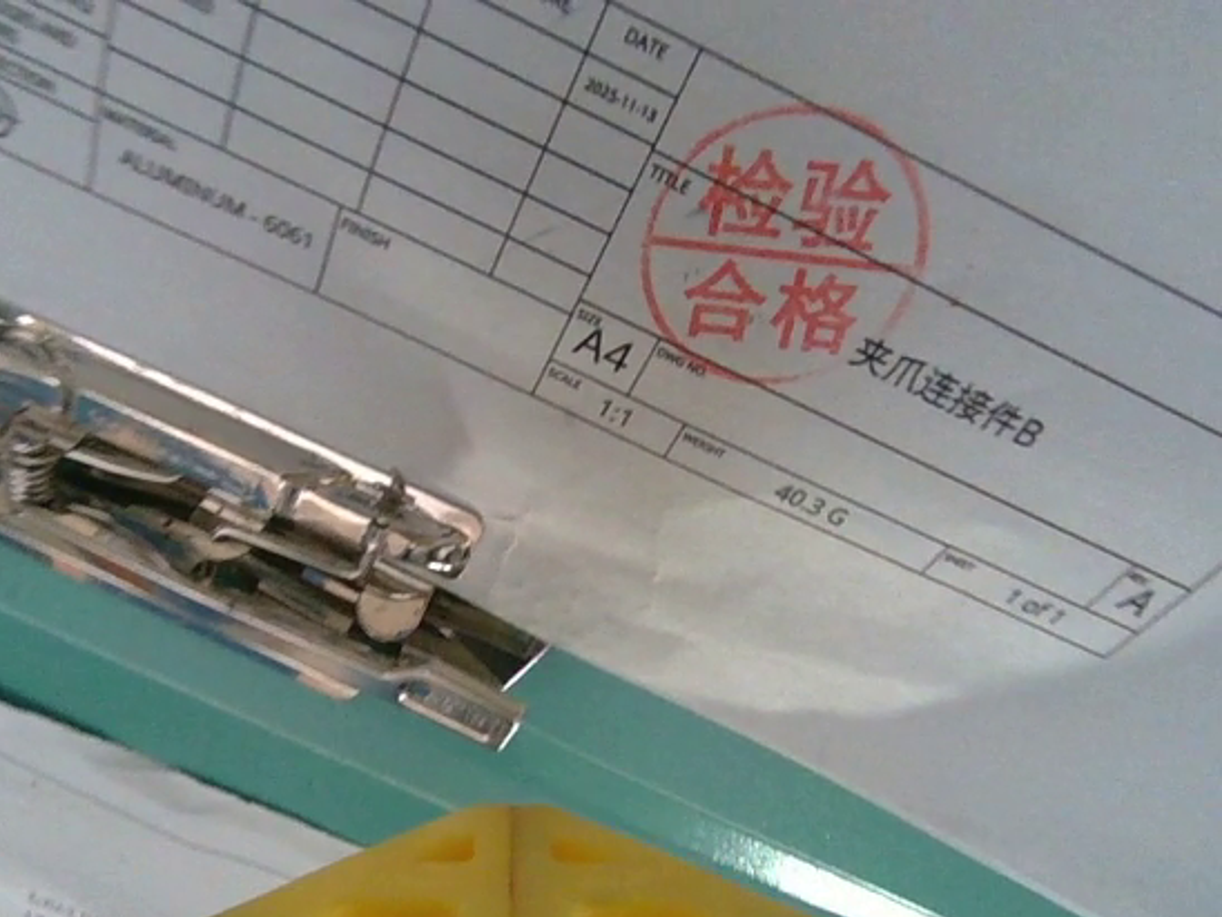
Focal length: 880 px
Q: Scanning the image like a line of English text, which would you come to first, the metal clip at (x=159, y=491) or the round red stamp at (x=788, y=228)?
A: The metal clip.
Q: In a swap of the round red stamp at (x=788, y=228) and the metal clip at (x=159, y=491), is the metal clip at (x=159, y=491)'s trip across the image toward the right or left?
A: Right.
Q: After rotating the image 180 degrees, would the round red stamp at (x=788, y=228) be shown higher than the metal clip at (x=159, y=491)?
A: No.
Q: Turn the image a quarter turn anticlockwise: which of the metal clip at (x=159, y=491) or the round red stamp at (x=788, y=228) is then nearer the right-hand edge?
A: The metal clip.
